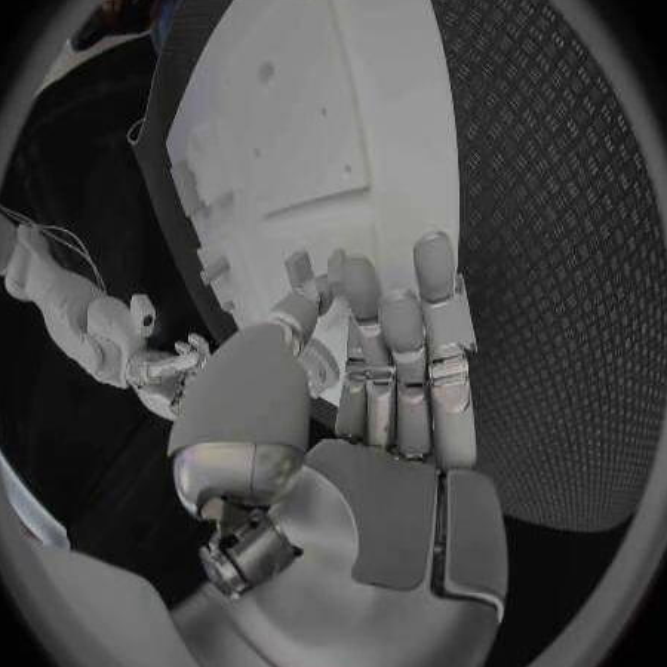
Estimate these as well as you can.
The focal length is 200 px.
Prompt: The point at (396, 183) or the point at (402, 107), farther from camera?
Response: The point at (396, 183)

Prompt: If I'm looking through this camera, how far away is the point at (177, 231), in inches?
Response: 14.7 in

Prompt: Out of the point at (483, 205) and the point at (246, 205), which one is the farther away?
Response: The point at (246, 205)

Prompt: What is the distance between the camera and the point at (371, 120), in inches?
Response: 3.4 in

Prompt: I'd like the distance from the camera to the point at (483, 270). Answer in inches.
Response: 3.9 in

